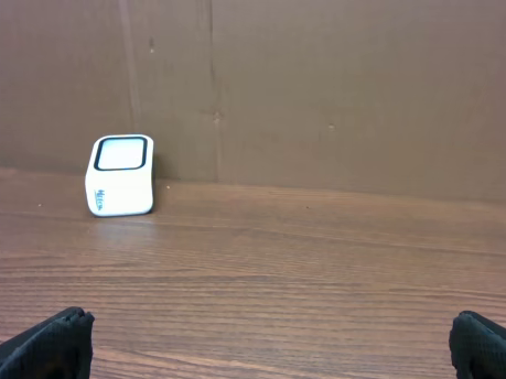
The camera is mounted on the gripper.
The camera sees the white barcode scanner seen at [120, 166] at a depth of 51.9 cm.
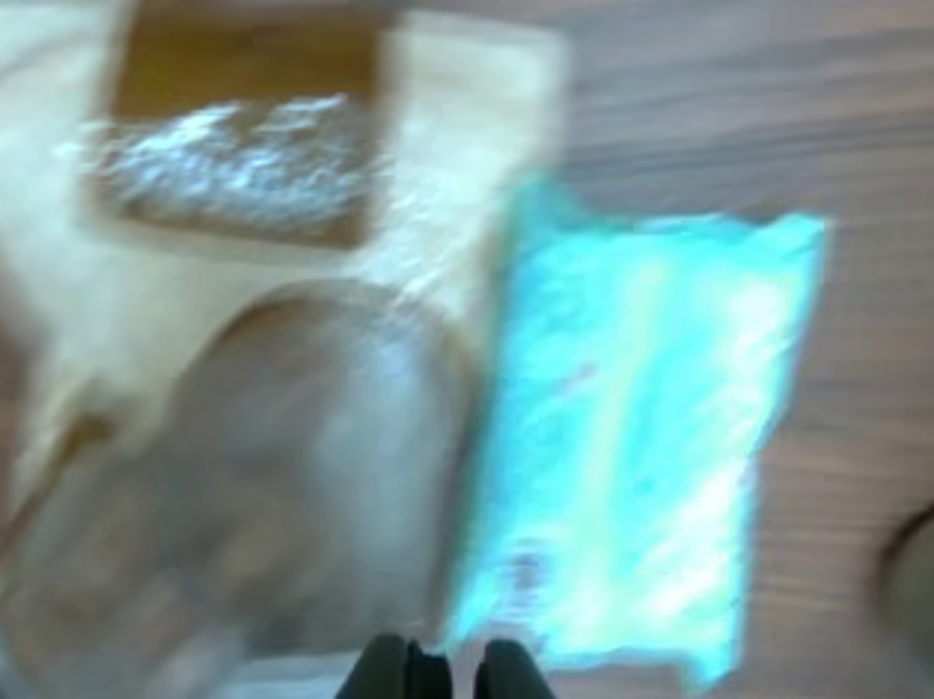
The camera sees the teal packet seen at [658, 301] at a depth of 24.0 cm.
